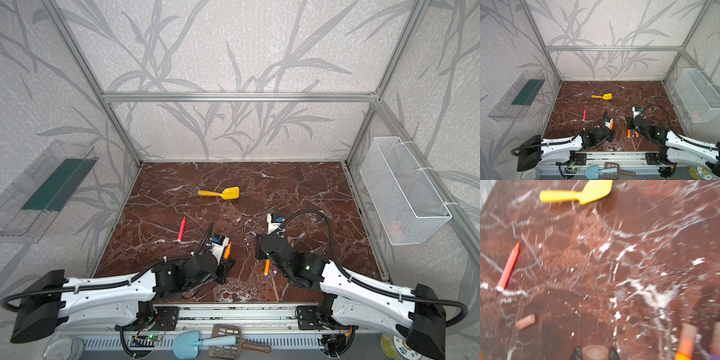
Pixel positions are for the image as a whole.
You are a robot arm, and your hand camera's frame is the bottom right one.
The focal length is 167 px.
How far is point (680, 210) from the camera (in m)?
0.296
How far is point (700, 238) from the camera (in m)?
0.260
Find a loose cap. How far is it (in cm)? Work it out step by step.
Position in the image: (525, 322)
Opposite edges: (516, 327), (535, 317)
Size in the image = √((535 − 516)² + (327 − 317)²) = 21 px
True size ≈ 4.2 cm
Depth = focal length × true size / size in the image = 167 × 4.2 / 21 = 33.4 cm
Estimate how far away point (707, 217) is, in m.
0.270
